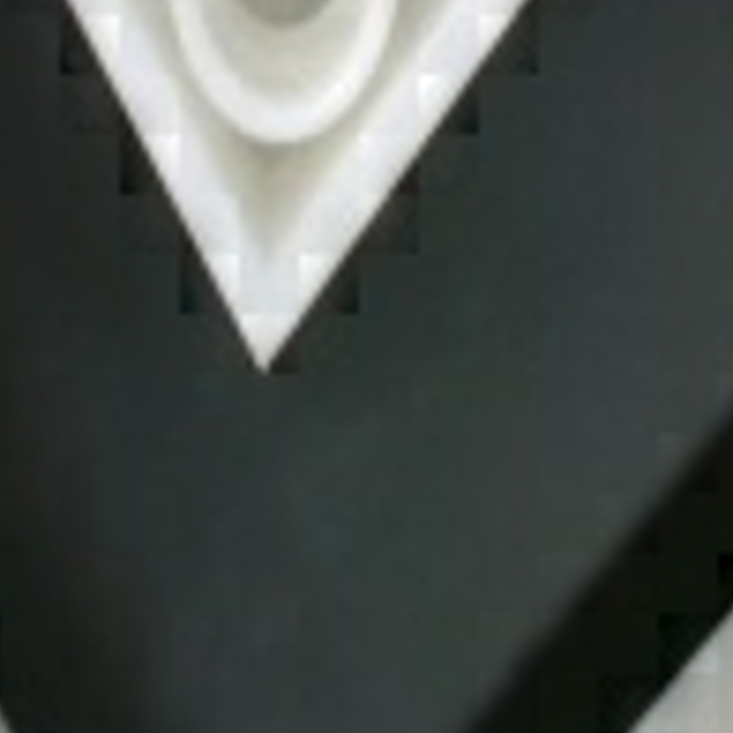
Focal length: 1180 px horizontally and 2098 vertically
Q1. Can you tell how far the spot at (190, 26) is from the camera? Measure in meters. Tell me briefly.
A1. 0.180m from the camera.

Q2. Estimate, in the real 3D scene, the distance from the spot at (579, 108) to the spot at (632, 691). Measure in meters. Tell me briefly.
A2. Roughly 0.062m in a straight line.

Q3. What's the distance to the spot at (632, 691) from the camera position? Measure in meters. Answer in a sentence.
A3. It's 0.218m away.

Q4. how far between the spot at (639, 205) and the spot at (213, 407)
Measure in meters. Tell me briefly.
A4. Close to 0.074m.

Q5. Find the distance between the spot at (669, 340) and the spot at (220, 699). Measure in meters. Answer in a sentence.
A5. That's roughly 0.086m.

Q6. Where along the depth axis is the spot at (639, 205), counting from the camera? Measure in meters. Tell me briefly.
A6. 0.199m, roughly.

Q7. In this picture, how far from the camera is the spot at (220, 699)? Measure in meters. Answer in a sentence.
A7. That's 0.213m.

